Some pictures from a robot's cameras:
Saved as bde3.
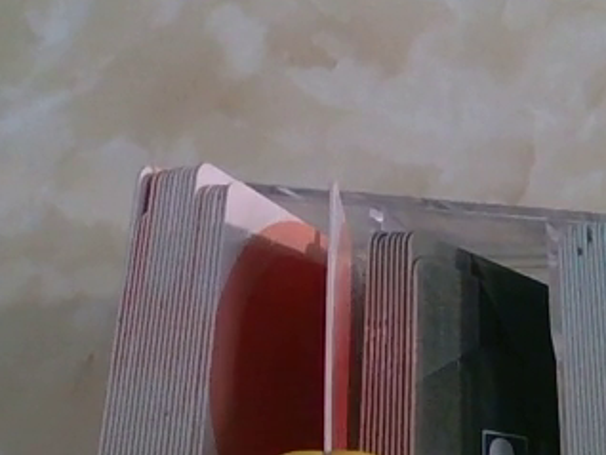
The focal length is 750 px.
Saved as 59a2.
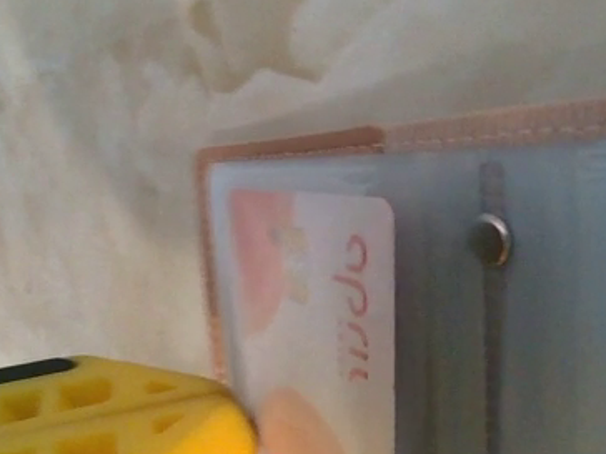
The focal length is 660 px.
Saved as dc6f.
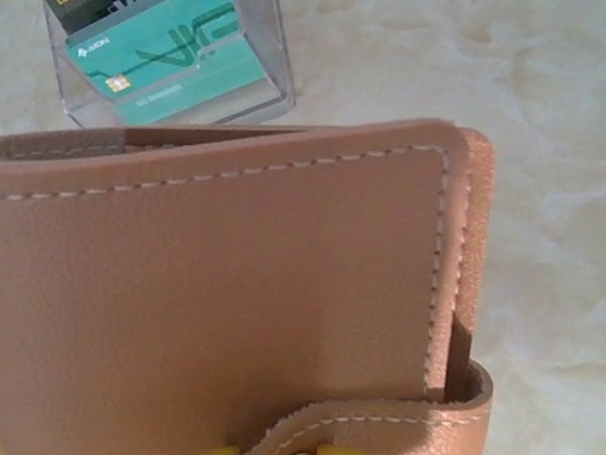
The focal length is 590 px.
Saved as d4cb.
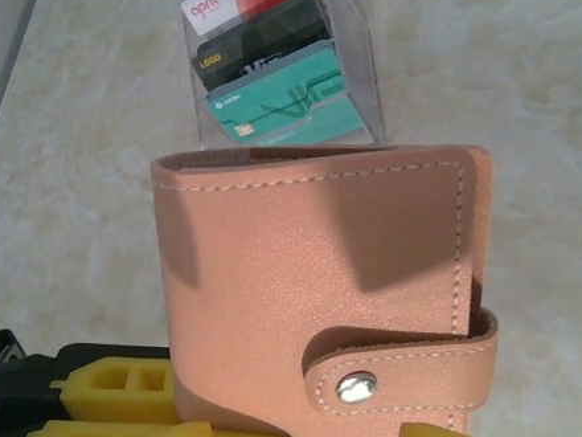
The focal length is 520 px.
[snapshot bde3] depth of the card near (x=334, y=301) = 11.3 centimetres.
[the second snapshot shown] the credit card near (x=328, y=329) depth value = 10.2 centimetres.
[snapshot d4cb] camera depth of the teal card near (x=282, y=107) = 31.8 centimetres.
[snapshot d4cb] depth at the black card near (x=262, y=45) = 31.7 centimetres.
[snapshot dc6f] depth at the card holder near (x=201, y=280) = 7.7 centimetres.
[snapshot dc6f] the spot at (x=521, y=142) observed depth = 24.1 centimetres.
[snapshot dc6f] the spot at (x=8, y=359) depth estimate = 7.6 centimetres.
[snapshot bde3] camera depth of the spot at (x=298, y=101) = 21.1 centimetres.
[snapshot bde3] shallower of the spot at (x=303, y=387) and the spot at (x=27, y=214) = The spot at (x=303, y=387).
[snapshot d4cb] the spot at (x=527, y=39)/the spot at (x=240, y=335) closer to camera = The spot at (x=240, y=335).
